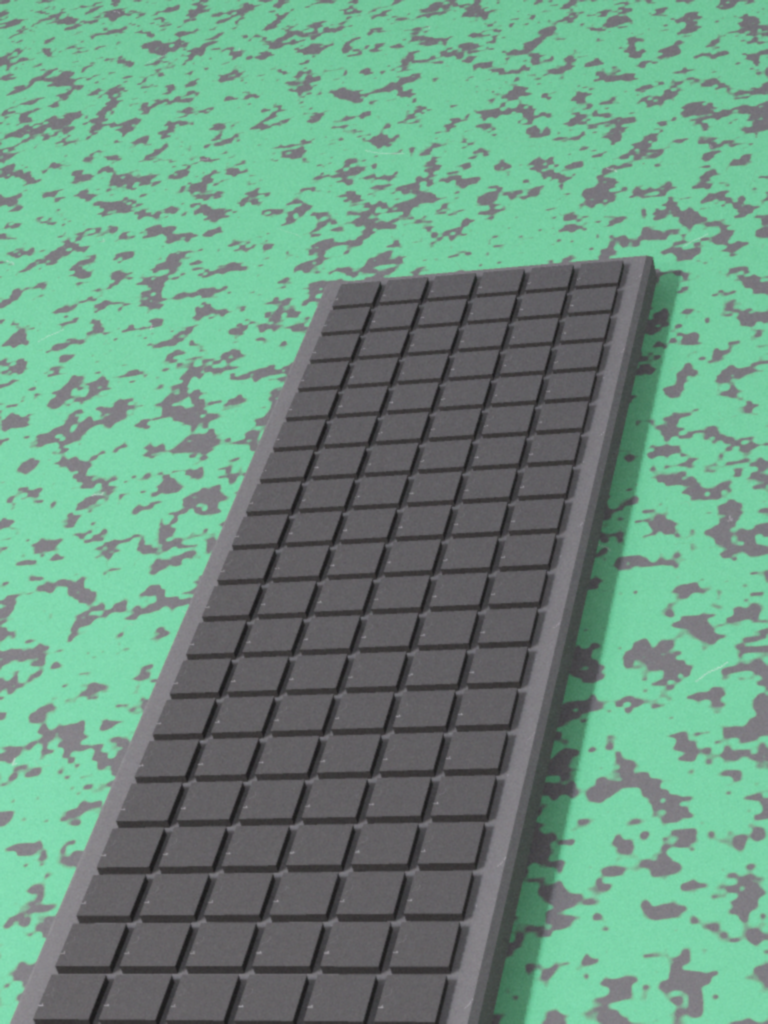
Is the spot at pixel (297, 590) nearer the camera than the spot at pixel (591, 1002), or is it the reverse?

spot at pixel (591, 1002)

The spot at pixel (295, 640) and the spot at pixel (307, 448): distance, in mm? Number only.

111

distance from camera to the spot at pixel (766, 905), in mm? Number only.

641

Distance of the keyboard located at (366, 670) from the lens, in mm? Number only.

733

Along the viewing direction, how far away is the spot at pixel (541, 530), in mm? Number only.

774

